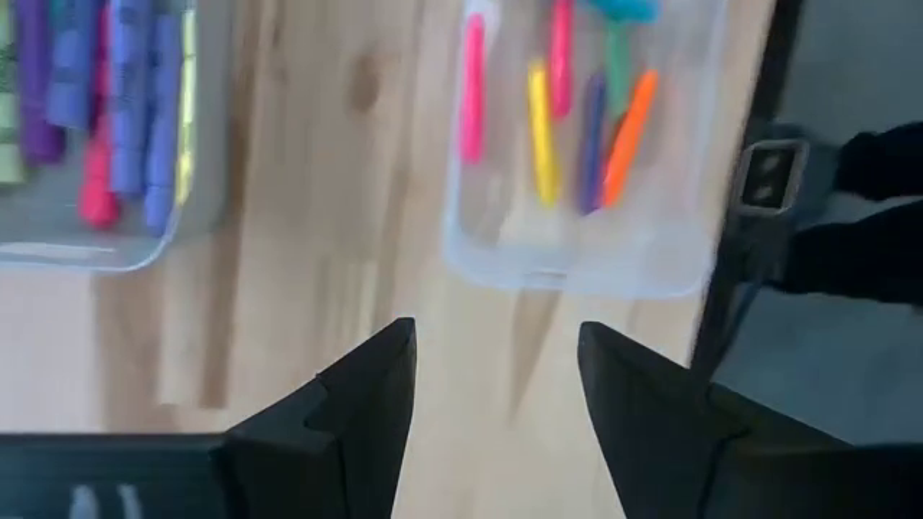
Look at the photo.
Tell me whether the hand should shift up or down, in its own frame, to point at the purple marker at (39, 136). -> Up
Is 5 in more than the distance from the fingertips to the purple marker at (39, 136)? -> No
